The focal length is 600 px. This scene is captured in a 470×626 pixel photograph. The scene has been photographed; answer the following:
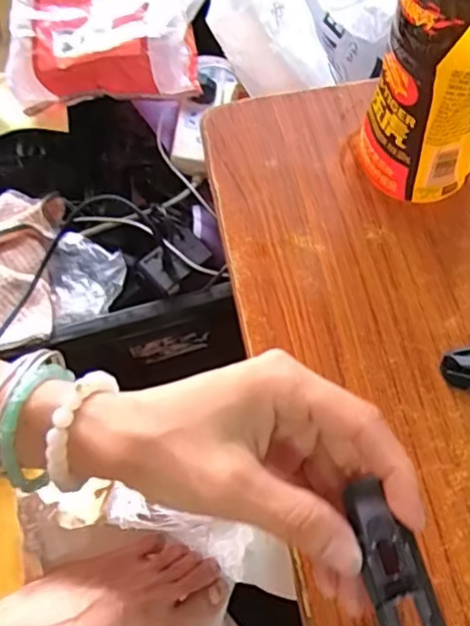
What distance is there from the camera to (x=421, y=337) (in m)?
0.321

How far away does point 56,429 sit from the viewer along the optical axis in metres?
0.251

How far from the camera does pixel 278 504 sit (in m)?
0.218

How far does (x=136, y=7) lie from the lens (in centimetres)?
67.8

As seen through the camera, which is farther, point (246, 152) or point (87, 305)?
point (87, 305)

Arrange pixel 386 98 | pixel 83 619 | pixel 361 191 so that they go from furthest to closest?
1. pixel 83 619
2. pixel 361 191
3. pixel 386 98

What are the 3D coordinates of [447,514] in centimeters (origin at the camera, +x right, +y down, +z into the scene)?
(10.3, 9.6, 28.9)

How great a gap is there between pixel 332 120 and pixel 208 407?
8.92 inches

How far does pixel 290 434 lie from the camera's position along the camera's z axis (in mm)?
250

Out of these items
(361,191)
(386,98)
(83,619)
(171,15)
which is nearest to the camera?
(386,98)

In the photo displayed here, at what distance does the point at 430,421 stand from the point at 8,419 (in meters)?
0.198

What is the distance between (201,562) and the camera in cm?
48.9

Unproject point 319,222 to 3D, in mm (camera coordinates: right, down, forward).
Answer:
(50, -54, 350)

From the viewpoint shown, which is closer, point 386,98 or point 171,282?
point 386,98

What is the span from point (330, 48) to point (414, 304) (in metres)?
0.370

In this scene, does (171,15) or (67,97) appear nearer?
(171,15)

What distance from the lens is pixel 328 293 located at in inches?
13.08

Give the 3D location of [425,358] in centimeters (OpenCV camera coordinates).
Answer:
(10.3, 2.4, 31.7)

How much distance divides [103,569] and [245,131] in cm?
33.5

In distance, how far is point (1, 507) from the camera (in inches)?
19.74

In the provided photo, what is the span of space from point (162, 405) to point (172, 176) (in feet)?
1.814

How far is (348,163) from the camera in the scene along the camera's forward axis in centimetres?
36.4

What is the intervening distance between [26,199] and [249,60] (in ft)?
1.264
